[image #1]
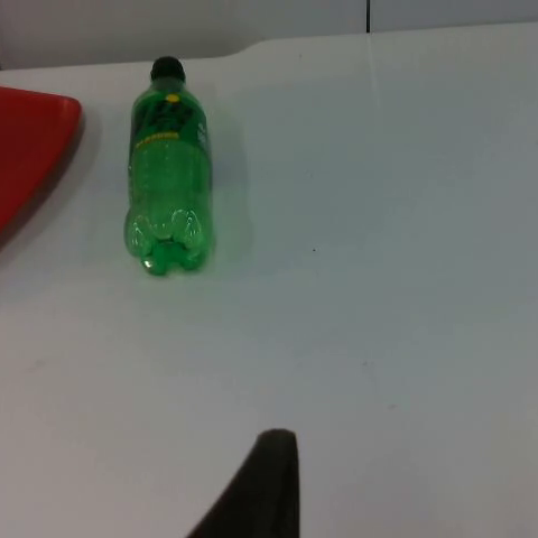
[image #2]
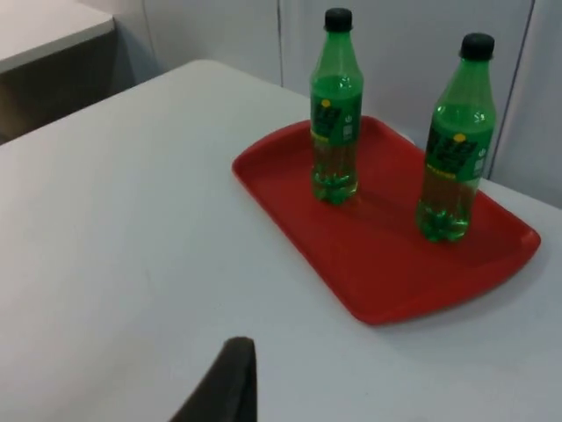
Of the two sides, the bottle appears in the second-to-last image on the left.
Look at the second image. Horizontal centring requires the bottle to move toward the left.
